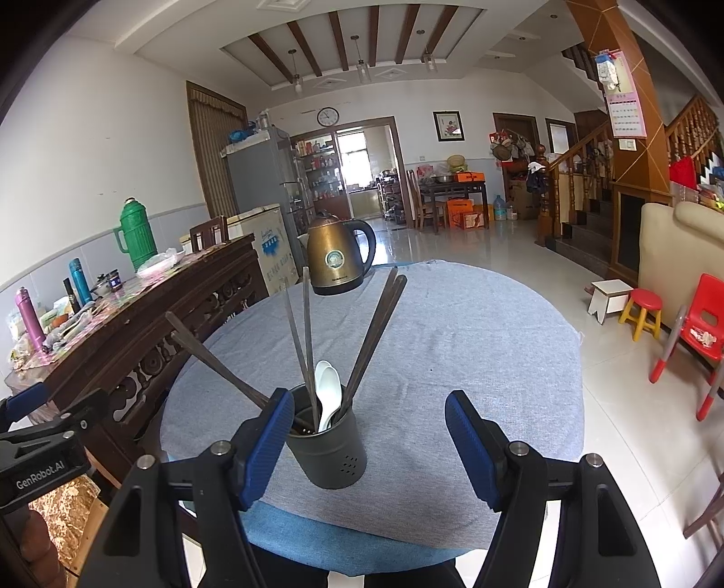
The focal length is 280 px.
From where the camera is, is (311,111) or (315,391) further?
(311,111)

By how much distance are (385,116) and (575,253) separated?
3553 millimetres

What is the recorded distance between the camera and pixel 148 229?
0.805 meters

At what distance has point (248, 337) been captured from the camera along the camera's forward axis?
636 mm

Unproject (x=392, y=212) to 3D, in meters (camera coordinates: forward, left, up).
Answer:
(4.689, -0.468, 1.893)

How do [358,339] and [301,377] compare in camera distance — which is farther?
[358,339]

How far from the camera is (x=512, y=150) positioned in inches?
149.13

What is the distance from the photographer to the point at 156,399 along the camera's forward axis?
18.50 inches

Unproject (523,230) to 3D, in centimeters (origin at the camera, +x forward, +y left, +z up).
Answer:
(342.5, -226.5, 127.1)

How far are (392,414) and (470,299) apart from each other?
35.9 cm

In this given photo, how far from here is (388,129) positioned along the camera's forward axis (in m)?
3.863

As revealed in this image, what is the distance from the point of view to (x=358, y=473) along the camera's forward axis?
265 millimetres

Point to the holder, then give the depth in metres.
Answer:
[327,452], 0.231 metres

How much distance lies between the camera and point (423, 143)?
12.727ft

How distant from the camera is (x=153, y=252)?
0.845 metres

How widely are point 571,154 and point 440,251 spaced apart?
2053 millimetres

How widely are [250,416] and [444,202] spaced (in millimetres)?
4321

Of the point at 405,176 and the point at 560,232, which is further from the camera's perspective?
the point at 405,176
